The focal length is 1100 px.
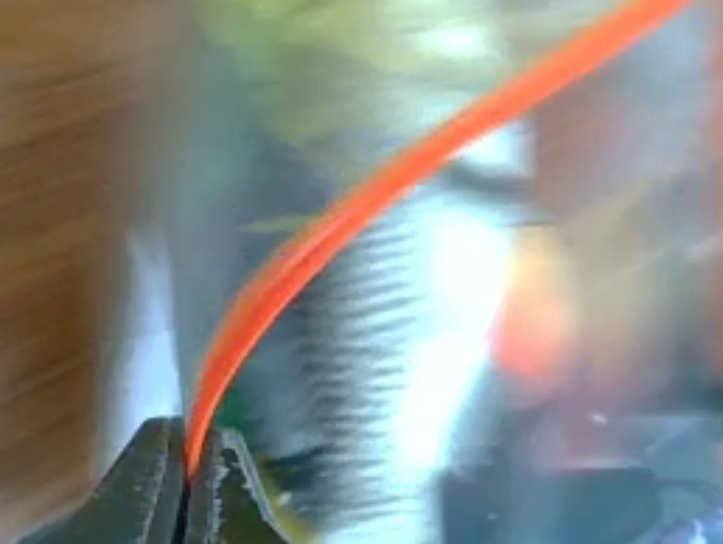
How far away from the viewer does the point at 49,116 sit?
393 millimetres

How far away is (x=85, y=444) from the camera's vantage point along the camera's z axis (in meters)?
0.403

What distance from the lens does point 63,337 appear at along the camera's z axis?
1.302 feet

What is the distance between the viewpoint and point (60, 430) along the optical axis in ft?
1.301

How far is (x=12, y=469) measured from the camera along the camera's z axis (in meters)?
0.385

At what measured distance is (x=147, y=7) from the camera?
1.370 feet

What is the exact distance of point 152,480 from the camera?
0.118 metres

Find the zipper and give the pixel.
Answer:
(460, 127)

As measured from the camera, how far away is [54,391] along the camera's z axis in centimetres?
39.5
